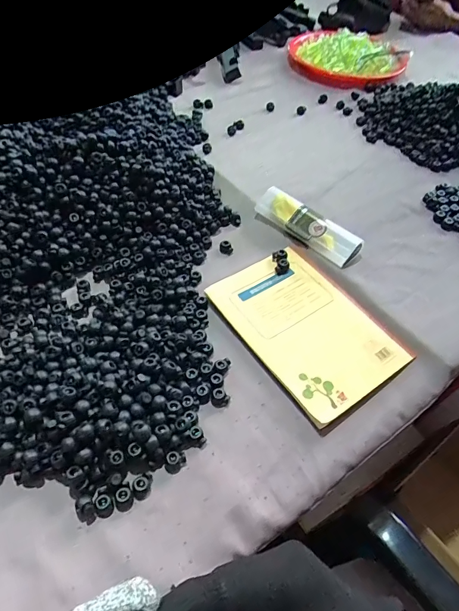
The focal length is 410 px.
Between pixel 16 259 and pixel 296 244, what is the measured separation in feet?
1.12

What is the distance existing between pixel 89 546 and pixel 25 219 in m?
0.37

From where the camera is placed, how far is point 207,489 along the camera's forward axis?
0.36 meters

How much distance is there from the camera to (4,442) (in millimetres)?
358

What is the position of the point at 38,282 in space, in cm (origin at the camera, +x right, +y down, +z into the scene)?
(-22.5, -2.7, 48.4)

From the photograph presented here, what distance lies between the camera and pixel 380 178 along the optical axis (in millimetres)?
643

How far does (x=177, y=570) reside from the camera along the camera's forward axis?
1.058 feet

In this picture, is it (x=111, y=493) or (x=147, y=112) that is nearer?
(x=111, y=493)

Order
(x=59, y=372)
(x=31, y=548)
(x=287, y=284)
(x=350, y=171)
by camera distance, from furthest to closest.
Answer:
(x=350, y=171), (x=287, y=284), (x=59, y=372), (x=31, y=548)

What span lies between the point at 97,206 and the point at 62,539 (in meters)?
0.37

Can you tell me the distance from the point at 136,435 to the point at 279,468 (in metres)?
0.13

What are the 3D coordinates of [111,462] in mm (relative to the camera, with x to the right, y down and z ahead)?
(-102, 136, 355)

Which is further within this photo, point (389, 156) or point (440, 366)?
point (389, 156)

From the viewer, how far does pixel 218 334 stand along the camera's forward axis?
0.46m

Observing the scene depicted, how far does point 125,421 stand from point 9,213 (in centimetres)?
29.8

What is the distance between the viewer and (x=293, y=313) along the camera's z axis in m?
0.48

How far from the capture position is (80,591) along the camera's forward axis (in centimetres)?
31.2

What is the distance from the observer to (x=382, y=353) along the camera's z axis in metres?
0.45

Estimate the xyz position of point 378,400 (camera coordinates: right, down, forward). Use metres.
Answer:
(0.152, 0.097, 0.418)

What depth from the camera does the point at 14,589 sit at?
30.9cm

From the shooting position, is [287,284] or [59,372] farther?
[287,284]

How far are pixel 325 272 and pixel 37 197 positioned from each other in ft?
1.22

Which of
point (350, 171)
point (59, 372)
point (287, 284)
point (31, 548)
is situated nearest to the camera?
point (31, 548)
